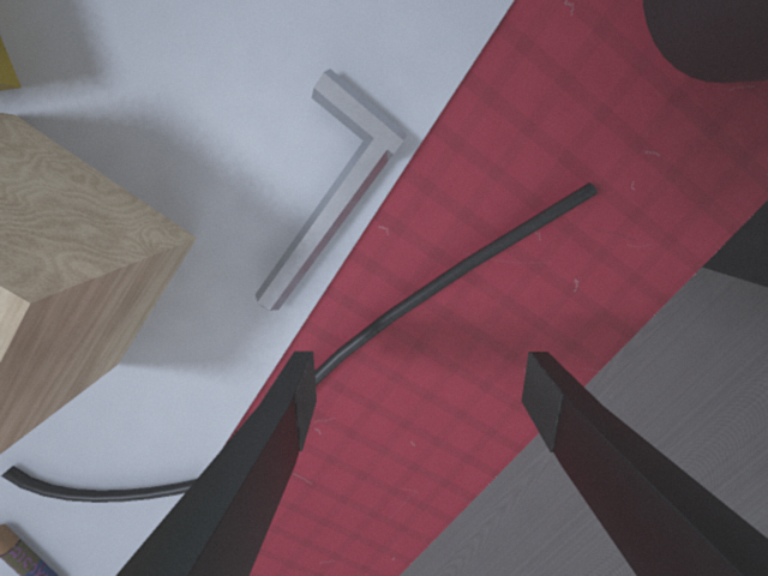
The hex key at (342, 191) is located 0.060 m from the end effector's fingertips.
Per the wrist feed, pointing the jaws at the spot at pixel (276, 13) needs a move up.
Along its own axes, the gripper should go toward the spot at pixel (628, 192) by 0.071 m to the right and 0.050 m up.
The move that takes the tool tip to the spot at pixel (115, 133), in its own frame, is 0.093 m to the left, 0.068 m up and 0.028 m forward.
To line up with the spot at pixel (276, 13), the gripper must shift left.
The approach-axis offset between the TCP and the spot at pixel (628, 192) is 0.033 m.
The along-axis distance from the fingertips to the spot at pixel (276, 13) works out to 0.029 m.
